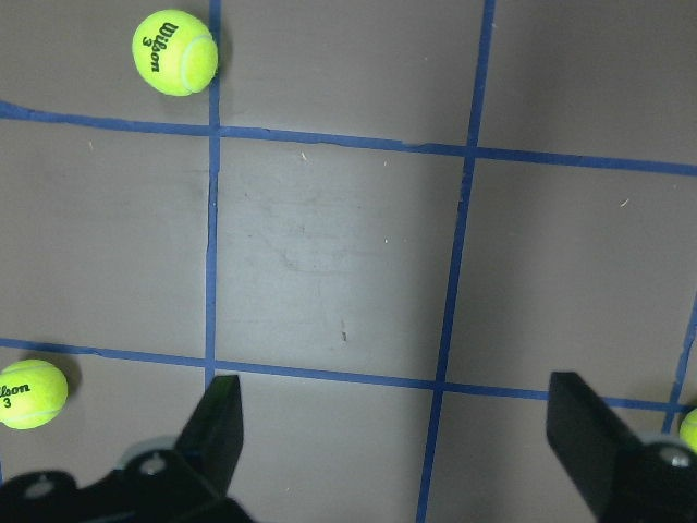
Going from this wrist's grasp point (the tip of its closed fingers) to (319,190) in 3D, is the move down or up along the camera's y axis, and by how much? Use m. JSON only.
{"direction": "up", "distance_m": 0.105}

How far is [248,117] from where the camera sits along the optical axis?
1.544 feet

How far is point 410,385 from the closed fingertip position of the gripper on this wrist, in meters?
0.381

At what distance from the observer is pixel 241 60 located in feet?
1.507

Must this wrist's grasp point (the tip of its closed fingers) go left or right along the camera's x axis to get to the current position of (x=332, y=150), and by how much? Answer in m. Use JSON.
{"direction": "left", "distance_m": 0.034}

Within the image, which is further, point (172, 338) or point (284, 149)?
point (172, 338)

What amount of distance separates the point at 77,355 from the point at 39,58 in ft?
0.966

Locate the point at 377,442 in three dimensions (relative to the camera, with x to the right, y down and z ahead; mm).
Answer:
(21, 195, 544)

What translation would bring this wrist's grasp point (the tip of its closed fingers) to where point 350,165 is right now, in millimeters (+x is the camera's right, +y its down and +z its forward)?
(-18, -127, 318)

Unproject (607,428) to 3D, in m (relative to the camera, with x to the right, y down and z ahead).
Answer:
(0.055, 0.037, 0.112)

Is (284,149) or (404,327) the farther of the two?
(404,327)

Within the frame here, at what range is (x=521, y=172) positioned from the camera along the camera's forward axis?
47.3 cm

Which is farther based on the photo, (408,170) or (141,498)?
(408,170)

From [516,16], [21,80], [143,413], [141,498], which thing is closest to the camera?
[141,498]

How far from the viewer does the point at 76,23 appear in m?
0.457

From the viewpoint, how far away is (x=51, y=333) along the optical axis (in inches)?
20.86

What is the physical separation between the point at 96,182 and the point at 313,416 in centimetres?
32.0

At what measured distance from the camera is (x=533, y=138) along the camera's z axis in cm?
46.5

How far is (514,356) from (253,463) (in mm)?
303

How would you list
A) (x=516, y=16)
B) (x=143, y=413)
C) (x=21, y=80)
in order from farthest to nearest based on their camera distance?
(x=143, y=413) > (x=21, y=80) > (x=516, y=16)

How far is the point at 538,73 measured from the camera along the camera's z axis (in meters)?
0.452

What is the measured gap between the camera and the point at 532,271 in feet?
1.621

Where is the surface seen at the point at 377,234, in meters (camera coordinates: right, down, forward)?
(0.019, -0.024, 0.492)

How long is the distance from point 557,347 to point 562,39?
28.9 centimetres

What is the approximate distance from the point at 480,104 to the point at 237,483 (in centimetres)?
46.9

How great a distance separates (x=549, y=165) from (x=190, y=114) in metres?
0.336

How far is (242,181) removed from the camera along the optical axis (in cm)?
48.5
